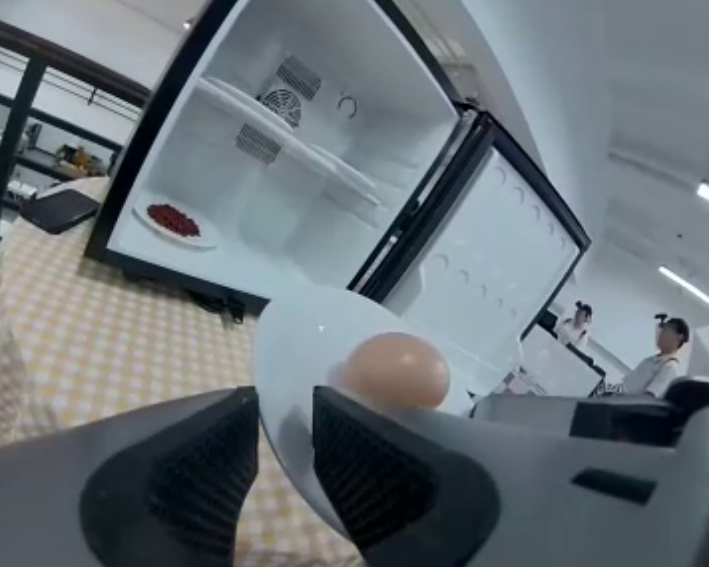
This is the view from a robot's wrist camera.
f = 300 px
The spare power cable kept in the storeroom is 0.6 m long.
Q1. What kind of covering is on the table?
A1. The table has a yellow and white checked cloth on it.

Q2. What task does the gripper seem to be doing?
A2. It seems to be moving a white plate with an egg-like object on it, either into or out of the small fridge.

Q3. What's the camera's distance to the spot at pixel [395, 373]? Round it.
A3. Roughly 5 inches

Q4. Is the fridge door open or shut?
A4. It is open.

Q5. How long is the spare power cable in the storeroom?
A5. 0.6 m

